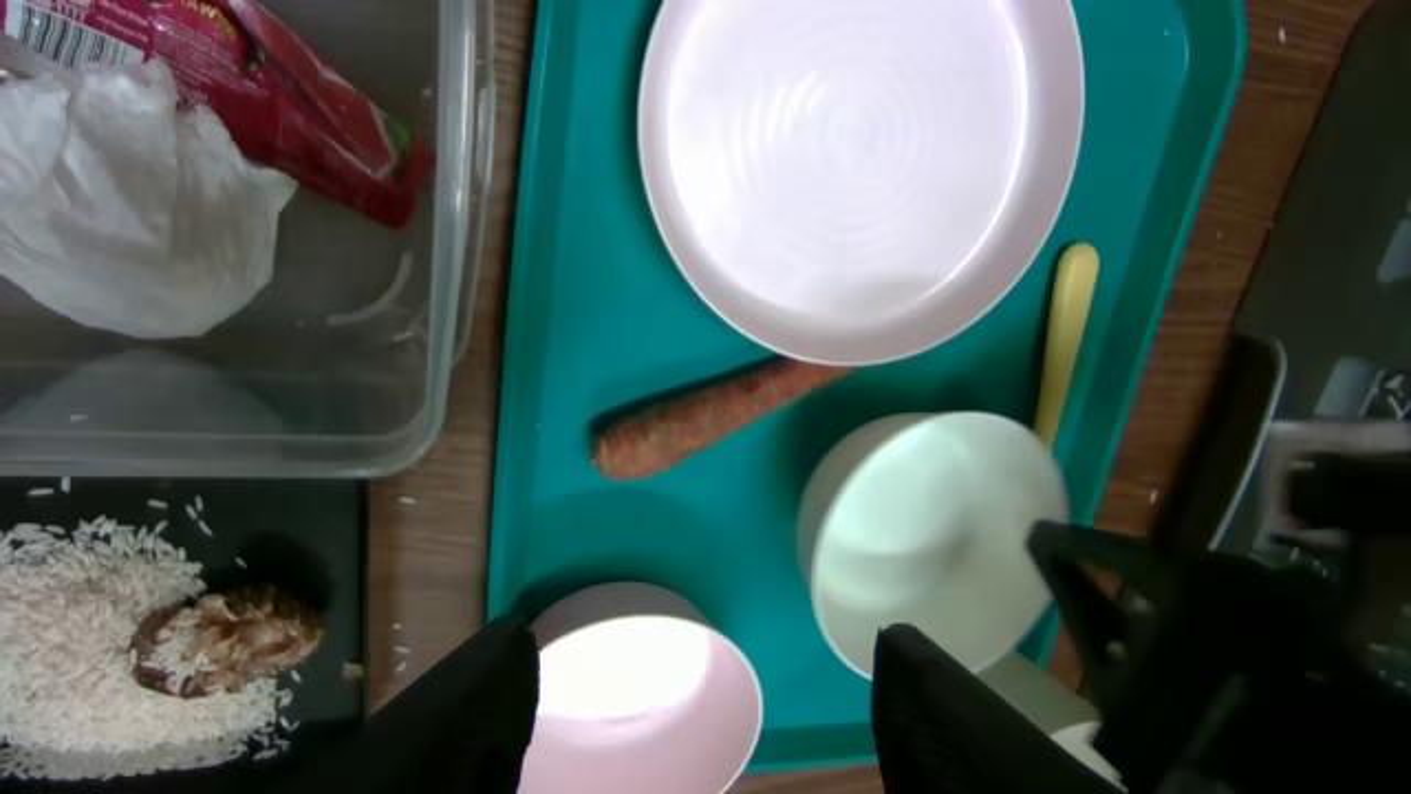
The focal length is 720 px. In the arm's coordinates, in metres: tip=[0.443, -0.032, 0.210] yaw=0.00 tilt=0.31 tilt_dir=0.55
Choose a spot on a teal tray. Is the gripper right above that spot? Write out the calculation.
Teal tray: at (614, 338)
Going straight down, the gripper lands at: (569, 332)
Error right in the image ~ 0.018 m
Error up in the image ~ -0.004 m
Image right, in the arm's axes = (cos(yaw), sin(yaw)) = (cos(0.00), sin(0.00)) = (1.000, 0.000)
Image up, in the arm's axes = (-sin(yaw), cos(yaw)) = (0.000, 1.000)
Move = error right * image right + error up * image up = 0.018 * (1.000, 0.000) + (-0.004) * (0.000, 1.000) = (0.018, -0.004) m
Target = tip + move = (0.443, -0.032) + (0.018, -0.004) = (0.461, -0.036) m
Distance to move = sqrt(0.018**2 + (-0.004)**2) = 0.018 m
Lined up (within 0.02 m)? 0.018 < 0.02, so yes
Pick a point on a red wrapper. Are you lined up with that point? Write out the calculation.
Red wrapper: at (305, 124)
Going straight down, the gripper lands at: (569, 332)
Error right in the image ~ -0.082 m
Error up in the image ~ 0.076 m
Image right, in the arm's axes = (cos(yaw), sin(yaw)) = (cos(0.00), sin(0.00)) = (1.000, 0.000)
Image up, in the arm's axes = (-sin(yaw), cos(yaw)) = (0.000, 1.000)
Move = error right * image right + error up * image up = -0.082 * (1.000, 0.000) + 0.076 * (0.000, 1.000) = (-0.082, 0.076) m
Target = tip + move = (0.443, -0.032) + (-0.082, 0.076) = (0.361, 0.044) m
Distance to move = sqrt((-0.082)**2 + 0.076**2) = 0.112 m
Lined up (within 0.02 m)? 0.112 >= 0.02, so no
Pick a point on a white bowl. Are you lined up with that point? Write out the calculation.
White bowl: at (933, 488)
Going straight down, the gripper lands at: (569, 332)
Error right in the image ~ 0.155 m
Error up in the image ~ -0.071 m
Image right, in the arm's axes = (cos(yaw), sin(yaw)) = (cos(0.00), sin(0.00)) = (1.000, 0.000)
Image up, in the arm's axes = (-sin(yaw), cos(yaw)) = (0.000, 1.000)
Move = error right * image right + error up * image up = 0.155 * (1.000, 0.000) + (-0.071) * (0.000, 1.000) = (0.155, -0.071) m
Target = tip + move = (0.443, -0.032) + (0.155, -0.071) = (0.598, -0.103) m
Distance to move = sqrt(0.155**2 + (-0.071)**2) = 0.170 m
Lined up (within 0.02 m)? 0.170 >= 0.02, so no
